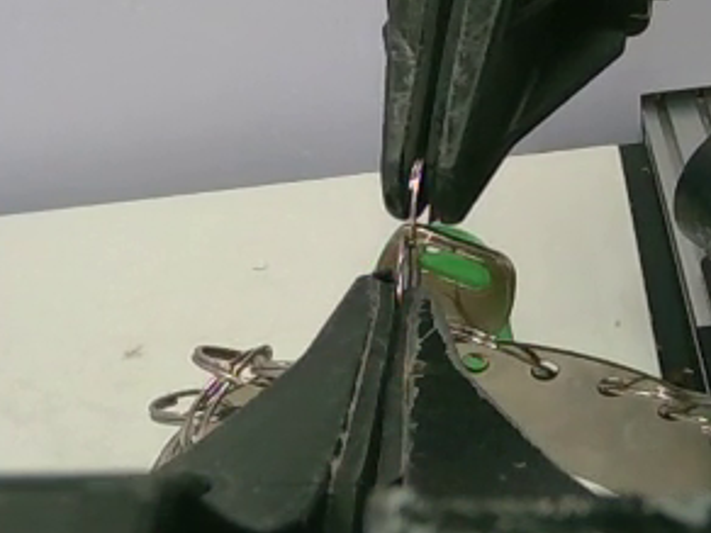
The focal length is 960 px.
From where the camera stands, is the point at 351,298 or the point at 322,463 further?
the point at 351,298

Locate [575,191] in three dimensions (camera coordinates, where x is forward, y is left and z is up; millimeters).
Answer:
(654, -153, 52)

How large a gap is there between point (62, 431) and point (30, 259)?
0.663ft

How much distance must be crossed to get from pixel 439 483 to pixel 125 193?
786 mm

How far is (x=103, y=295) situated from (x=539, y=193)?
1.010 feet

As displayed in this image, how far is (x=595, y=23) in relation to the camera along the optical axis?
199 mm

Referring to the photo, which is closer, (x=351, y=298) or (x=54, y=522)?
(x=54, y=522)

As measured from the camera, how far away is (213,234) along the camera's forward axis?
2.318 ft

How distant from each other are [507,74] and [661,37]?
57.2cm

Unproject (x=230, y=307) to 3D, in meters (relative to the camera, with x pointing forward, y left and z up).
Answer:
(0.631, 0.080, -0.026)

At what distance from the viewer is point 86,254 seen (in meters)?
0.721

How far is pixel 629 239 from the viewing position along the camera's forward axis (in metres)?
0.599

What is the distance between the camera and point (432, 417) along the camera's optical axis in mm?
92

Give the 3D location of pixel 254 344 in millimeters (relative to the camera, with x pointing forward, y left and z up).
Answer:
(597, 60, -47)

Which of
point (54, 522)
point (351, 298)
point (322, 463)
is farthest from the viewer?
point (351, 298)

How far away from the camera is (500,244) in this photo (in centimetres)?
62.3

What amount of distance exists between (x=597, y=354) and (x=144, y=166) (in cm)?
44.0

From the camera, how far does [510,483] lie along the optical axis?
7.6 centimetres

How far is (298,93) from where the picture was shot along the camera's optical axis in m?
0.751

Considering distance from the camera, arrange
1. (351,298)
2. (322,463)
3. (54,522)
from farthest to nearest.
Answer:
(351,298) → (322,463) → (54,522)

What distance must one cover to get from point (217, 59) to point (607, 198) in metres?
0.316

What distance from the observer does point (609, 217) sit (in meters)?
0.622
